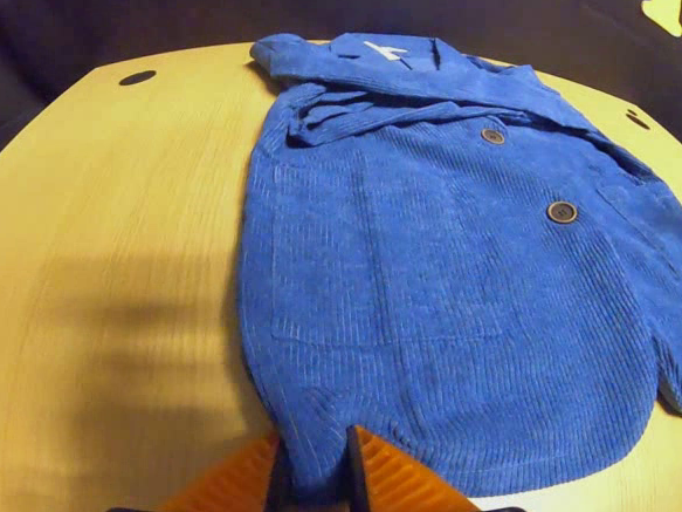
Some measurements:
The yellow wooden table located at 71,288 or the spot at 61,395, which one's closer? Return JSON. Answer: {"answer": "spot at 61,395"}
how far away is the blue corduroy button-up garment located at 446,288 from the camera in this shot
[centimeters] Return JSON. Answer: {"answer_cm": 20.0}
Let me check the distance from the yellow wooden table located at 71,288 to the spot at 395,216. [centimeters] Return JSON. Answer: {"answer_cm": 21.6}
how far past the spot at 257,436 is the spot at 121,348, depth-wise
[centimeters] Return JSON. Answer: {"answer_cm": 2.5}
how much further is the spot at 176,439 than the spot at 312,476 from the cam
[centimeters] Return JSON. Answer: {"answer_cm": 2.6}
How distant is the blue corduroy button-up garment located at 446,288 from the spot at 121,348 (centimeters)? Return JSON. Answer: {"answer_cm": 18.2}
